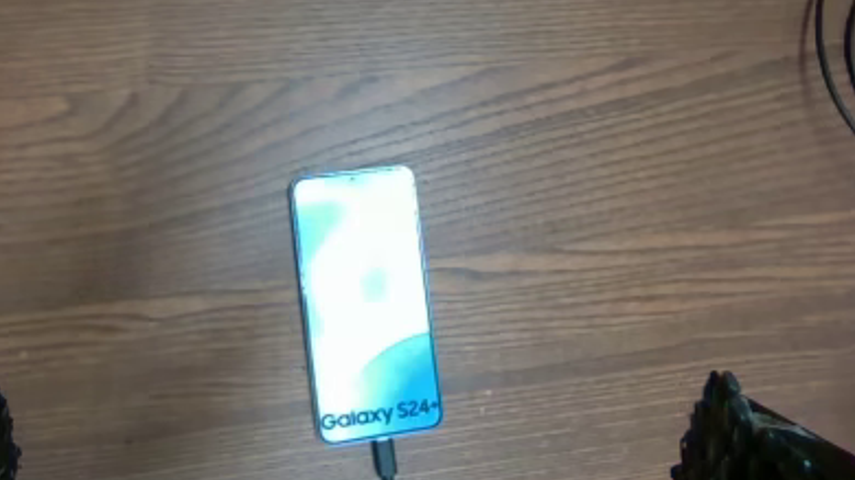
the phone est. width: 75 millimetres.
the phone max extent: 158 millimetres.
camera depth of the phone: 422 millimetres.
